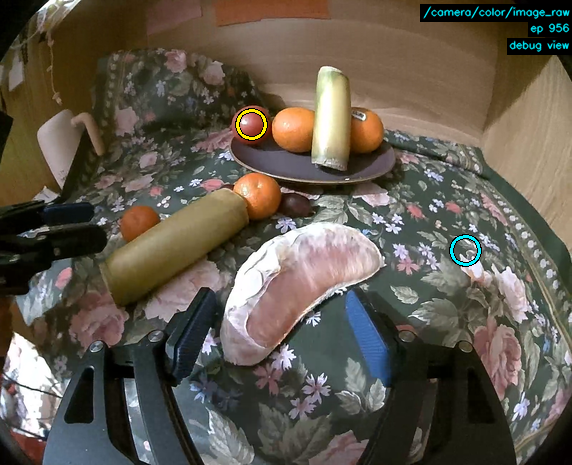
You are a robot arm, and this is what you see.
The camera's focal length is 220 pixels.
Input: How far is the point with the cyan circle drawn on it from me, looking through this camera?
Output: about 136 millimetres
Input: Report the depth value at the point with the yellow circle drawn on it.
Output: about 225 millimetres
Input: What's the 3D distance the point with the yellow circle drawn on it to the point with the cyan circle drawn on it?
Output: about 249 millimetres
